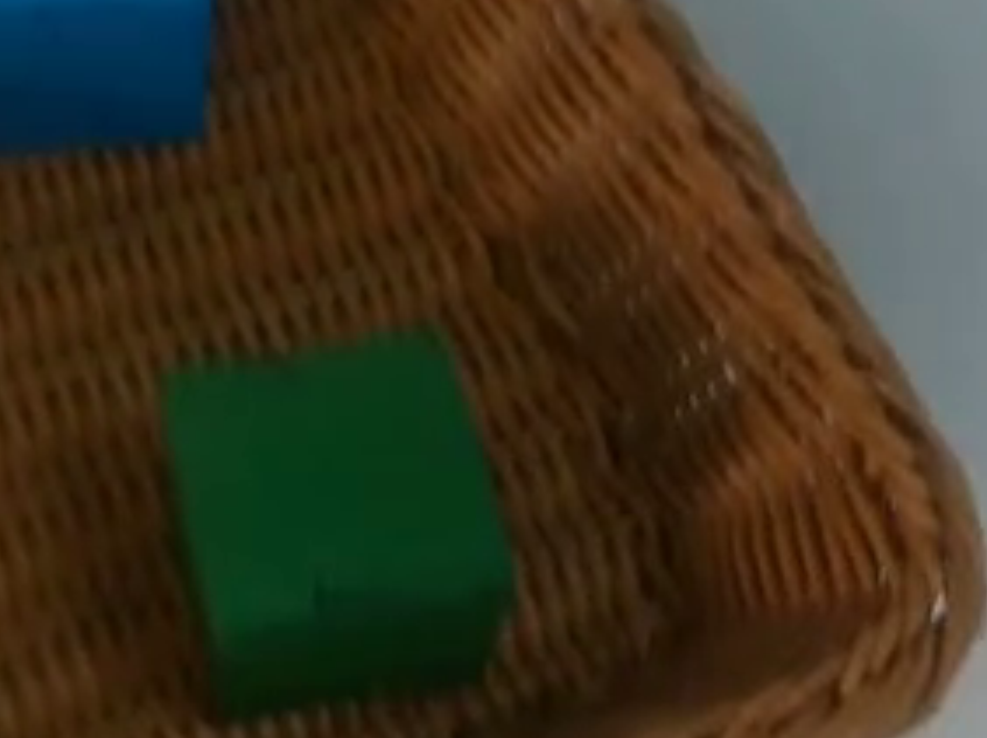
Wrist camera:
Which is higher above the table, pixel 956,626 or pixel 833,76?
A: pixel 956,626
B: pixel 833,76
A

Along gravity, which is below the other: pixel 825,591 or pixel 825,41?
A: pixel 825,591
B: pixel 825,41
B

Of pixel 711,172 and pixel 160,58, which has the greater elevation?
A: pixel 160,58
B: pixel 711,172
B

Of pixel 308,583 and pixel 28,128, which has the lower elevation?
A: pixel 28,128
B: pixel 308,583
A

